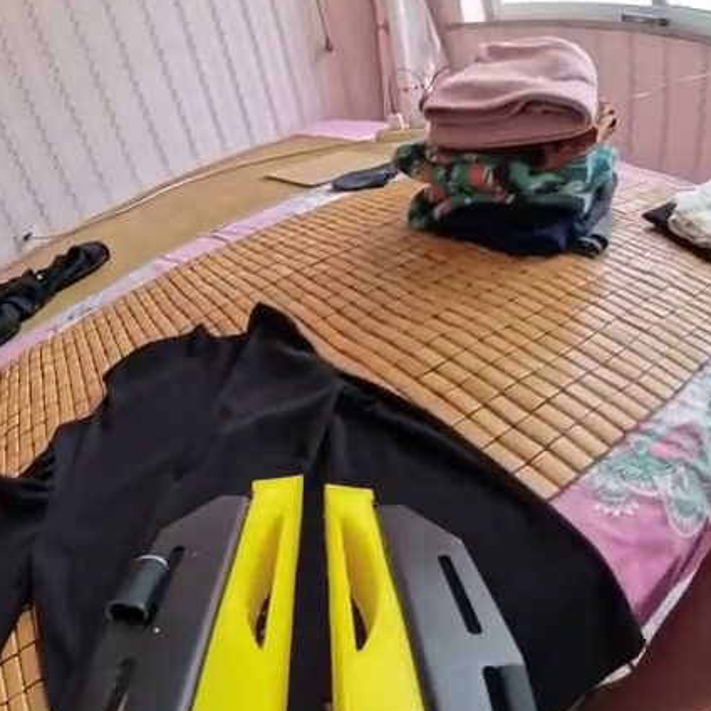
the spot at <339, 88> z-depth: 2.130 m
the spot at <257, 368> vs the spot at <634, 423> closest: the spot at <634, 423>
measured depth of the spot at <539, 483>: 0.378 m
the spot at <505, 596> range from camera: 0.303 m
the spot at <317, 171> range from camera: 1.337 m
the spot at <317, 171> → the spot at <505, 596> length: 1.268 m
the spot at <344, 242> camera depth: 0.871 m
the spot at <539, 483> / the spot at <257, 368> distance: 0.346 m
